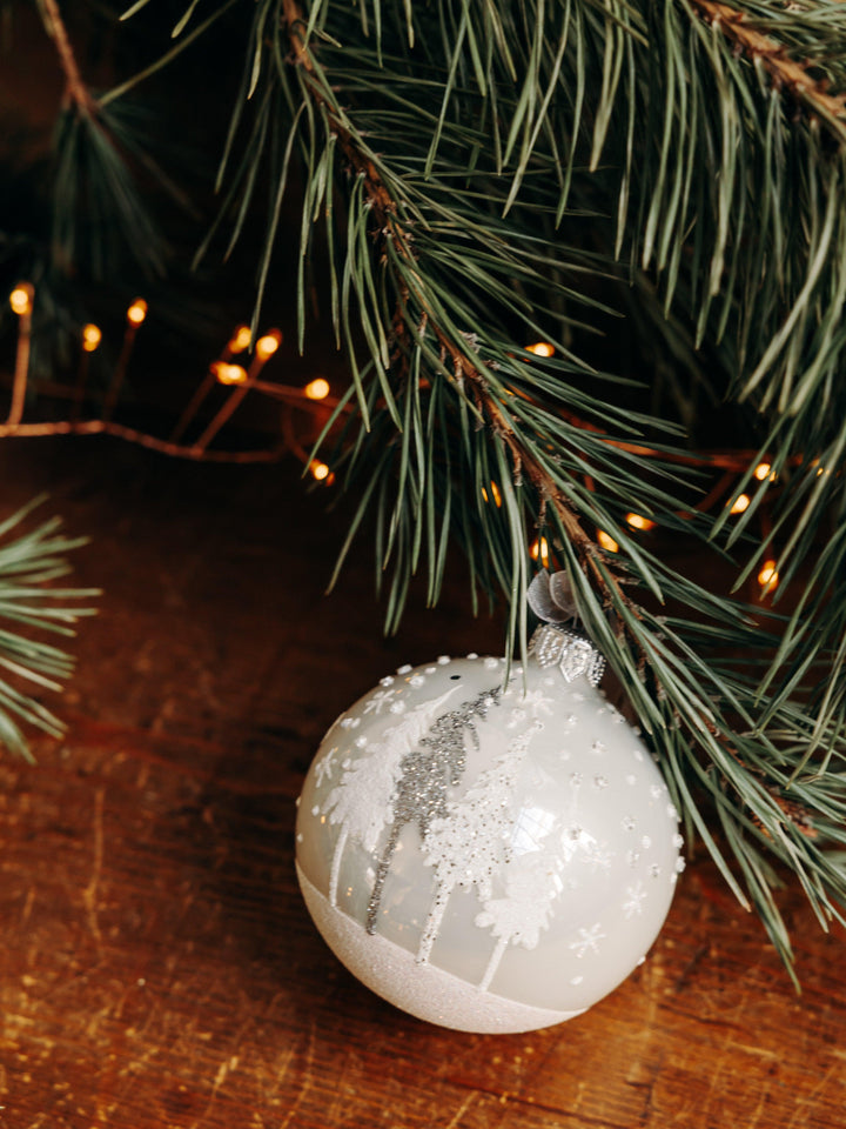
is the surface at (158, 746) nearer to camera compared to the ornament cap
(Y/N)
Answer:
N
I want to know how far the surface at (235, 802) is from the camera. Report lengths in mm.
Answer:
The camera is 370 millimeters from the surface at (235, 802).
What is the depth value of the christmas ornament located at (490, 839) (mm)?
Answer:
The camera is 285 millimeters from the christmas ornament located at (490, 839).
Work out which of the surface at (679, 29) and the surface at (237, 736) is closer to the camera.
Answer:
The surface at (679, 29) sits closer.
